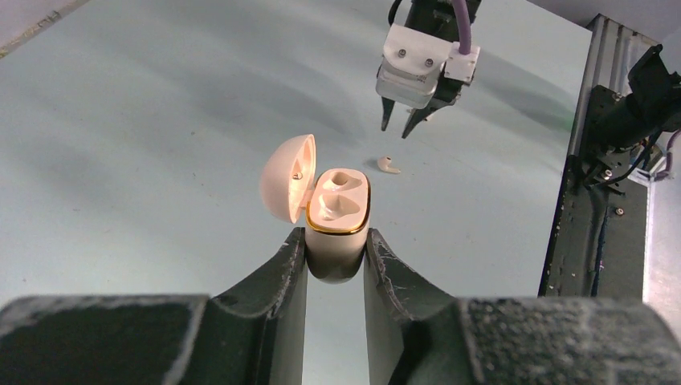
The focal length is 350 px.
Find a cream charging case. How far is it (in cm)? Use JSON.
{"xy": [334, 200], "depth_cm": 12.6}
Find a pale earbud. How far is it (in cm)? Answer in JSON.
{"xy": [384, 162], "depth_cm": 43.4}
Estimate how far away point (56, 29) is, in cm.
45.2
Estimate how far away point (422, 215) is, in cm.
42.2
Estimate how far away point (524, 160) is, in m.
0.488
